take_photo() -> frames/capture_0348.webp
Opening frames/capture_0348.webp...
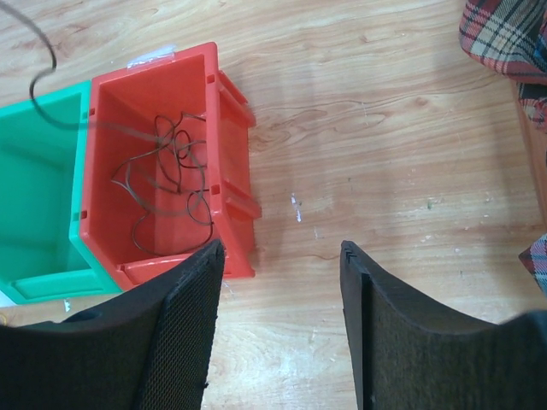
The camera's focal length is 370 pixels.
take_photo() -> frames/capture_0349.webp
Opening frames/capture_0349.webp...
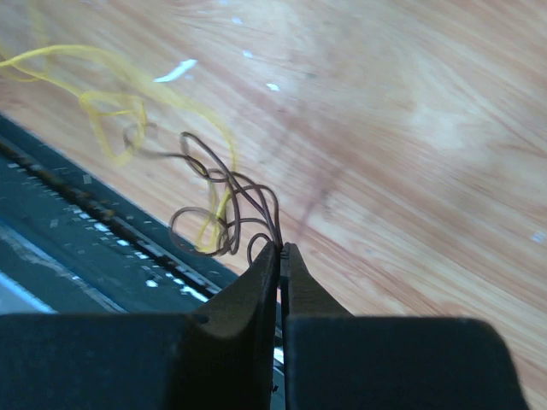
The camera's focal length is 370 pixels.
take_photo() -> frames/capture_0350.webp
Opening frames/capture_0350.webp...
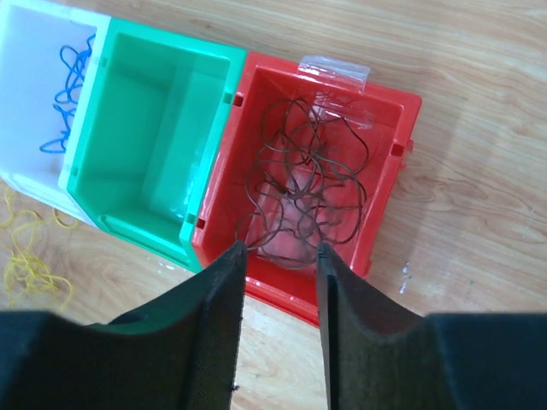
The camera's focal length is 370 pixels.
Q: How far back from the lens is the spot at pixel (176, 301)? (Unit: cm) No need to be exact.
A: Roughly 9 cm.
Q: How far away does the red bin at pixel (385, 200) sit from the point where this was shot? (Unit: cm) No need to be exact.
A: Roughly 22 cm.
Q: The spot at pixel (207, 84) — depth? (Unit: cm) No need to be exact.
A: Roughly 35 cm.
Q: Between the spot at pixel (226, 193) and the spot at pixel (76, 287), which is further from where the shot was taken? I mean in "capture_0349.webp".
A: The spot at pixel (76, 287).
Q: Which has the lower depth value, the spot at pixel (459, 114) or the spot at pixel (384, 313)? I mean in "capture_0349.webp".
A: The spot at pixel (459, 114).
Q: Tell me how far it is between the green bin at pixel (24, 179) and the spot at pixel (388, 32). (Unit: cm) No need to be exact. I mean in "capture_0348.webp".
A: Roughly 38 cm.
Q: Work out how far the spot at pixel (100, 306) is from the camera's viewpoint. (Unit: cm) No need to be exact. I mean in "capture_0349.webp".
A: Roughly 34 cm.
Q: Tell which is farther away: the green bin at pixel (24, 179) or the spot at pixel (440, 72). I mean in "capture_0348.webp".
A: The green bin at pixel (24, 179).
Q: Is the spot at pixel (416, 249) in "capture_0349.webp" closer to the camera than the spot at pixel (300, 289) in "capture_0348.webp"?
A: Yes.
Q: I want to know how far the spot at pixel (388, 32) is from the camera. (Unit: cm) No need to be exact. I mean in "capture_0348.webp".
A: Roughly 32 cm.
